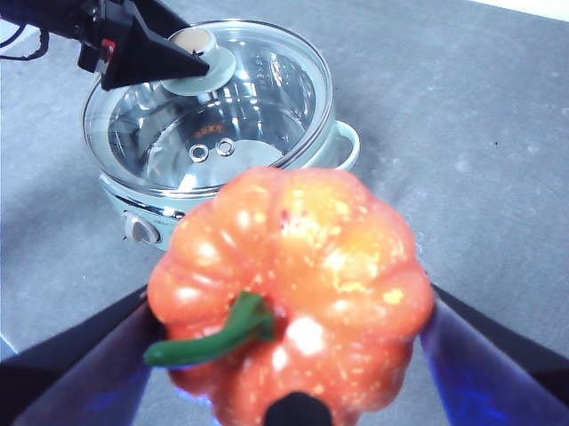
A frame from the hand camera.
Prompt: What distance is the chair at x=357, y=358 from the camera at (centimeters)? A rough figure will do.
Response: No chair in view

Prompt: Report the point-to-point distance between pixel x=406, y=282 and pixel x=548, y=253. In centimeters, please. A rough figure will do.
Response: ~39 centimetres

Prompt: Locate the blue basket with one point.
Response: No blue basket visible

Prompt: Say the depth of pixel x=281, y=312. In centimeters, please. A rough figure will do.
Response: ~10 centimetres

